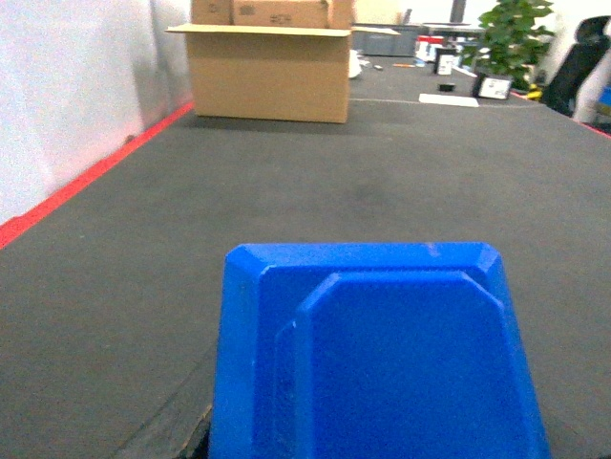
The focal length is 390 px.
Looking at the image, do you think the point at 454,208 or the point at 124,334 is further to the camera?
the point at 454,208

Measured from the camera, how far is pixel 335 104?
3.672 ft

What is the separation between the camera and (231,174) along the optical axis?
79.2cm

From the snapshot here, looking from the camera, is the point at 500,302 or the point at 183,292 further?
the point at 183,292

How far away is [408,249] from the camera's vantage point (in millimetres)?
70

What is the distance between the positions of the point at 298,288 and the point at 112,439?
0.34 metres

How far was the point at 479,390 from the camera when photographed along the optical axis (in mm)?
62

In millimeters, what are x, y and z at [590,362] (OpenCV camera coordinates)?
(282, 126, 393)

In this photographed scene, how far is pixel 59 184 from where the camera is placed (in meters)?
0.73

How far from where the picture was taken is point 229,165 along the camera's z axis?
835 millimetres

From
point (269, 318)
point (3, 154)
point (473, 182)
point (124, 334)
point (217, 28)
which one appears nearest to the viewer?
point (269, 318)

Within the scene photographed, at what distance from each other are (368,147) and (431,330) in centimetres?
94.4

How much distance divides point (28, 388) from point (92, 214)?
1.142 ft

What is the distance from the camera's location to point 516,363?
2.45 inches

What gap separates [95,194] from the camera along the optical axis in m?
0.69

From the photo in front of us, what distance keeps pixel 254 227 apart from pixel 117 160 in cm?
44.4

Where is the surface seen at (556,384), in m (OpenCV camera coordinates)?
(0.231, 0.139, 0.369)

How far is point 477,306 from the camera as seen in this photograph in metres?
0.06

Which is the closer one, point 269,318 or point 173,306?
point 269,318

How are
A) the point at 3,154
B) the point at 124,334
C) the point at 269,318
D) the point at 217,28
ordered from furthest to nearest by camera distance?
1. the point at 217,28
2. the point at 3,154
3. the point at 124,334
4. the point at 269,318

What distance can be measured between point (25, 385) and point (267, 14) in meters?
1.02

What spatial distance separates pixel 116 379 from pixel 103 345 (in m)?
0.05

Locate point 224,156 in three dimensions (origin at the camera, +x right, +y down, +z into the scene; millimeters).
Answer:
(-205, -190, 882)
